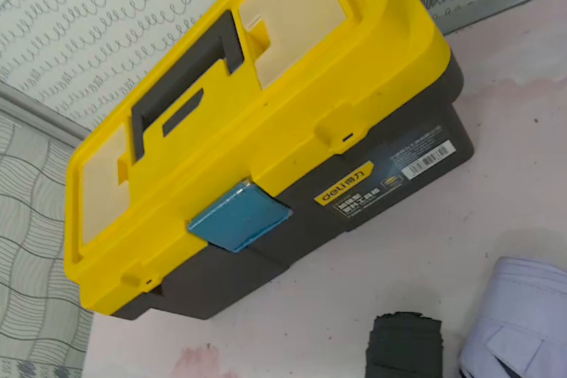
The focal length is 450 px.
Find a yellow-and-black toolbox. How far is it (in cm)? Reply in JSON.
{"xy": [290, 120], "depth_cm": 30.0}
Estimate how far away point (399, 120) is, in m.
0.302
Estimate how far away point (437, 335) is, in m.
0.327
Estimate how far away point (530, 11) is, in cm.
39.4
